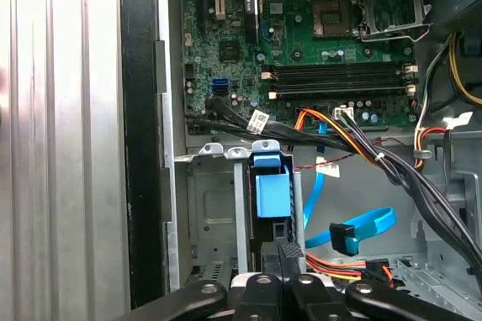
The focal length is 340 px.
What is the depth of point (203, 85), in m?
0.350
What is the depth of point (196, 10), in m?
0.352
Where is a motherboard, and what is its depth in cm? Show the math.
Location: (304, 16)
Edges: (183, 26), (428, 26)
Apparent size = 428 - 183 = 245 px
Real size ≈ 24.9 cm
Depth = focal length × real size / apparent size = 340 × 24.9 / 245 = 34.6 cm
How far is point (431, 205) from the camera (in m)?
0.250
